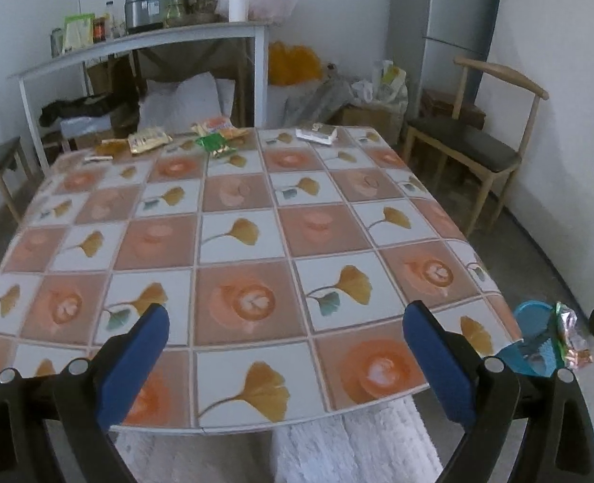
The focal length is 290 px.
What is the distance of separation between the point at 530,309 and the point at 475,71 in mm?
1592

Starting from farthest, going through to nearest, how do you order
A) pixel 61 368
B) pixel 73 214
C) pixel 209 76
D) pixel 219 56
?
pixel 219 56 → pixel 209 76 → pixel 73 214 → pixel 61 368

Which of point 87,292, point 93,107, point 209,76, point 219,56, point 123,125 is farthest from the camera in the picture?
point 219,56

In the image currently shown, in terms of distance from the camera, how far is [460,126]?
1.004m

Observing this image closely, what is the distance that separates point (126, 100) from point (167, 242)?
4.328ft

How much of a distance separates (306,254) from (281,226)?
0.182 ft

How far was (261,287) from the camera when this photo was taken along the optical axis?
0.284 meters

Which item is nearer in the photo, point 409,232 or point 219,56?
point 409,232

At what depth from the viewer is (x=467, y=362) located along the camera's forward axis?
0.233 feet

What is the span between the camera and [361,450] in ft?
0.677

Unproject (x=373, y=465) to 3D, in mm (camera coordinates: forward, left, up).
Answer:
(194, -67, -193)

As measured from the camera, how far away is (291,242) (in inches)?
13.32

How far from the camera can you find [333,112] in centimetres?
144.1

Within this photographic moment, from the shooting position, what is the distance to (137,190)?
409mm

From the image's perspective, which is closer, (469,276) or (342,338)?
(342,338)

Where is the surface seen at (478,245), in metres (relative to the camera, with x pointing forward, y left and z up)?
(1.097, -0.778, -0.026)

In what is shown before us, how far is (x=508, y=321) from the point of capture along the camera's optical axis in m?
0.254

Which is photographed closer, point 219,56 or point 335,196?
point 335,196

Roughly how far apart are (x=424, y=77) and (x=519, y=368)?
5.522 feet

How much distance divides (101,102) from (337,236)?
4.269ft

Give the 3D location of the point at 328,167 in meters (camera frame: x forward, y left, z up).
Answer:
(0.490, -0.054, 0.125)

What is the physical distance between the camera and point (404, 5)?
144.4cm

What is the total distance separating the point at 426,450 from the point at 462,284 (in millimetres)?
183
